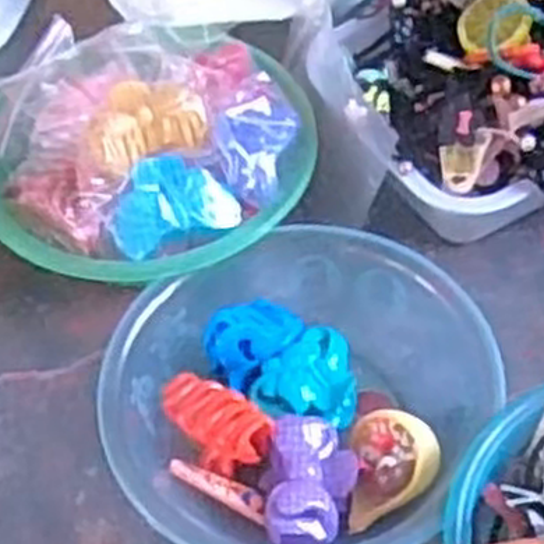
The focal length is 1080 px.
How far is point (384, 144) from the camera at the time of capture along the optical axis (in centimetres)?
74.7

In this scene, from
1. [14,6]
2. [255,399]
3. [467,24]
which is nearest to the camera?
[255,399]

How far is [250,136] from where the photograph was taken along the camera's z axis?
2.405 feet

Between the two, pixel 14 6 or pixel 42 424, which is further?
pixel 14 6

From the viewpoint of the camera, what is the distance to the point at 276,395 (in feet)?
2.229

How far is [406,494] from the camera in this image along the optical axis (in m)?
0.643

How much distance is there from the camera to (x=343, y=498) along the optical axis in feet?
2.117

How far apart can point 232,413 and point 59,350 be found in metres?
0.157

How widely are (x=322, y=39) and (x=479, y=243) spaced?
0.616ft

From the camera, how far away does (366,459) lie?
2.136 feet

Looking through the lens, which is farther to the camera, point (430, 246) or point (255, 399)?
point (430, 246)

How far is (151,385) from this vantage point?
690 millimetres

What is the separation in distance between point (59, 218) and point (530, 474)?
349mm

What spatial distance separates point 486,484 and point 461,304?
127 mm

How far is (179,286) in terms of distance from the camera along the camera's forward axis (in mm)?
705

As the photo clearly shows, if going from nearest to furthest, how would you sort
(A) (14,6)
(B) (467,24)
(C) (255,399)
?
(C) (255,399) < (B) (467,24) < (A) (14,6)

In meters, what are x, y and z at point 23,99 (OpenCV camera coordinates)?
(-0.179, -0.124, 0.803)

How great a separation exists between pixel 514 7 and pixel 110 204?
0.307 meters

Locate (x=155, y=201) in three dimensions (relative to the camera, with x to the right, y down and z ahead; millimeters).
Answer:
(-76, -45, 715)

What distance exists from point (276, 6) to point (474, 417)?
1.231 ft

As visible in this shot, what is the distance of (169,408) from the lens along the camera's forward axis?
68.4 centimetres

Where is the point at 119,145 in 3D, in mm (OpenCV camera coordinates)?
(-100, -82, 722)

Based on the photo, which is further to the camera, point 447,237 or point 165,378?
point 447,237
